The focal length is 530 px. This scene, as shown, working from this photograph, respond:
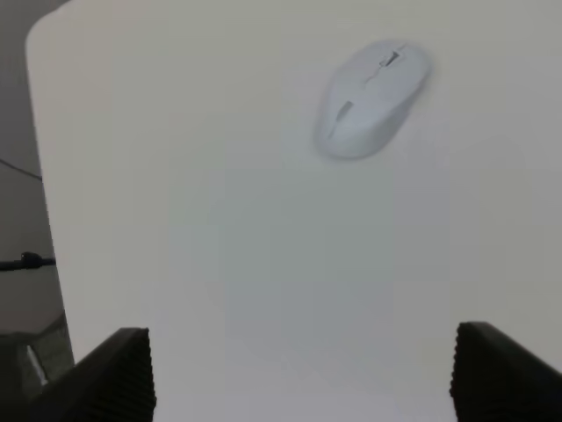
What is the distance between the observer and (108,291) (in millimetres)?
401

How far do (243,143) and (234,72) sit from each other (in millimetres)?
62

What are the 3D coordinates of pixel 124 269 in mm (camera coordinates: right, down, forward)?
(-122, 41, 402)

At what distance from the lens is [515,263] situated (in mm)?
328

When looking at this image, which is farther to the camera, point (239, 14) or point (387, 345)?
point (239, 14)

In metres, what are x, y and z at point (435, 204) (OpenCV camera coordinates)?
(0.098, -0.007, 0.351)

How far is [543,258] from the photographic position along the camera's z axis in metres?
0.325

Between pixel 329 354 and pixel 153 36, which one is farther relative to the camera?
pixel 153 36

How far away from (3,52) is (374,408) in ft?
1.711

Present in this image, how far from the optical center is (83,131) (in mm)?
449

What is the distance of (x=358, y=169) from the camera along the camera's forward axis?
1.221 ft

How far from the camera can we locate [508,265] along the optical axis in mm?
329

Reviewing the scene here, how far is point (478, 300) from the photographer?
328 mm

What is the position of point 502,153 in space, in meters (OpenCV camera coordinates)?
(0.140, -0.039, 0.347)

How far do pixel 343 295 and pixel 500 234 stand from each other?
0.347ft

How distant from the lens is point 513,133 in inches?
13.74

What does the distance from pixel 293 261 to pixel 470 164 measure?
134mm

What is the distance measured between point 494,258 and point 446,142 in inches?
3.28

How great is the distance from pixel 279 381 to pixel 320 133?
0.175 meters

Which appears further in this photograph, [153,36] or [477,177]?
[153,36]

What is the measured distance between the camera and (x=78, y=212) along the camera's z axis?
429mm
